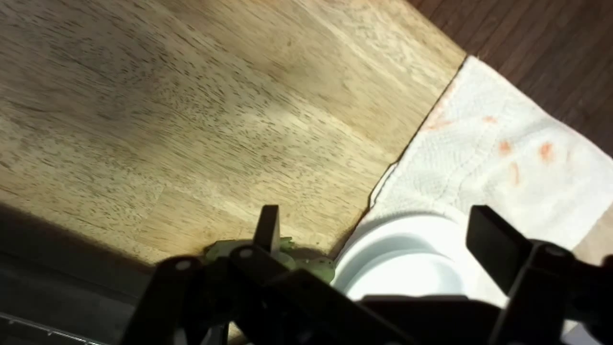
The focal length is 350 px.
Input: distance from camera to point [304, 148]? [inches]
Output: 12.6 inches
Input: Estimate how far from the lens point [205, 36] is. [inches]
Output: 10.6 inches
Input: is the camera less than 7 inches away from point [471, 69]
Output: no
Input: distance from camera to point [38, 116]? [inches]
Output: 10.7 inches
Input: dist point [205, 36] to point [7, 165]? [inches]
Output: 7.5 inches
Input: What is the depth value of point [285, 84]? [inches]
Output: 11.6 inches
